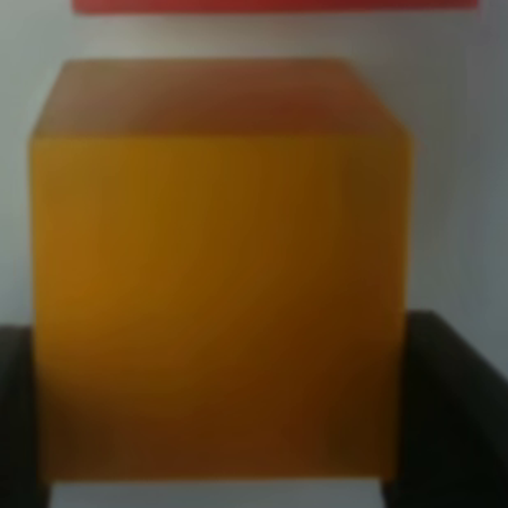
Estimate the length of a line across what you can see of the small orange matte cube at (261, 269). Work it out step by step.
Physical size ≈ 3.9 cm
Edge pixels: (36, 271), (405, 268)
Apparent size = √((405 − 36)² + (271 − 268)²) = 369 px
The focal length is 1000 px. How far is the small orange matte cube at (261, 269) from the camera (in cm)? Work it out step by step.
Distance = focal length × physical size ÷ apparent size = 1000 × 3.9 ÷ 369 = 10.6 cm
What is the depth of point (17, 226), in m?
0.141
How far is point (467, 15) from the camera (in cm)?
13.5
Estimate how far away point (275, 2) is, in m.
0.130
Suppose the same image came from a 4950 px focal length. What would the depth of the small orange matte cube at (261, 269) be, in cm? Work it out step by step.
Distance = focal length × physical size ÷ apparent size = 4950 × 3.9 ÷ 369 = 52.3 cm
